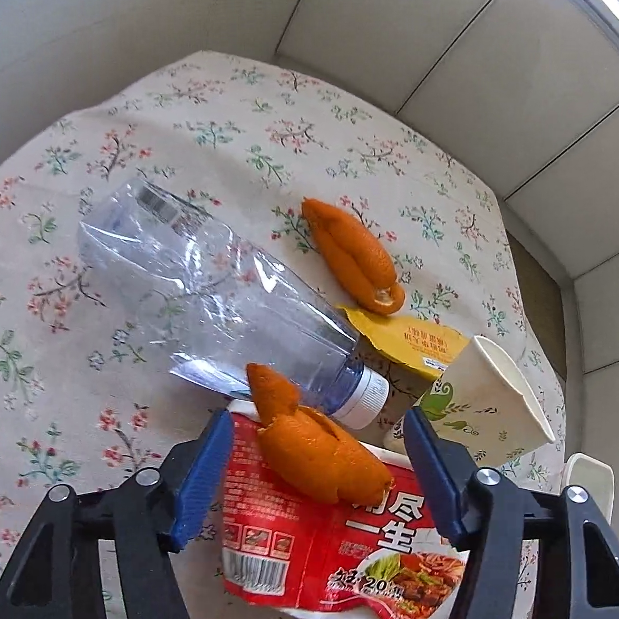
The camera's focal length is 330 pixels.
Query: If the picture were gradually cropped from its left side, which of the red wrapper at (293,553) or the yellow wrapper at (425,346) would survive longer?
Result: The yellow wrapper.
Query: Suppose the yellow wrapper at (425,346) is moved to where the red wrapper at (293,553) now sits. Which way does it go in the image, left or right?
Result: Left.
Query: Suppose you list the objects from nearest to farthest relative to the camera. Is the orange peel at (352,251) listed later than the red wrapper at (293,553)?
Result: Yes.
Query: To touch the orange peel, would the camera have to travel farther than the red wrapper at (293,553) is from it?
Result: Yes.
